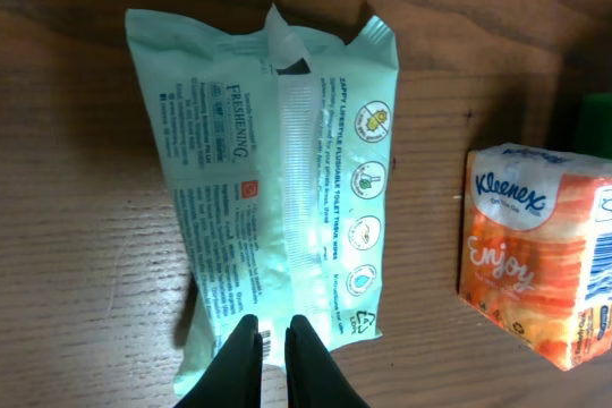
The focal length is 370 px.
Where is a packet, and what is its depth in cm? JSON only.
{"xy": [545, 197], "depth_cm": 12.4}
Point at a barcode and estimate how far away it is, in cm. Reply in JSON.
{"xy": [611, 245], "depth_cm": 12.0}
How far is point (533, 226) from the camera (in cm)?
13.1
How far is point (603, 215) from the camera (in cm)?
11.5
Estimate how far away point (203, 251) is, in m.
0.106
